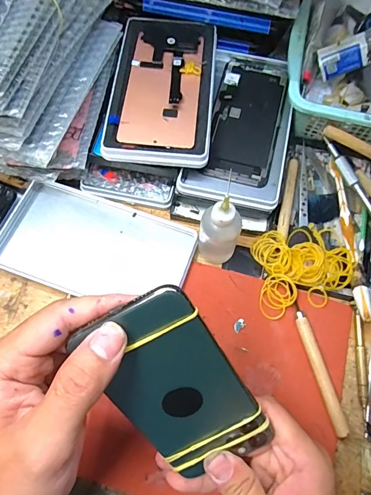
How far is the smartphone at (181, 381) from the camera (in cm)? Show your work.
Opposite edges: (139, 296), (244, 456)
Real size parallel to the image plane ≈ 11.2 cm
Size in the image = √((244 - 139)² + (456 - 296)²) = 191 px
Focal length ≈ 370 px
Depth = focal length · real size / size in the image = 370 · 11.2 / 191 = 21.7 cm
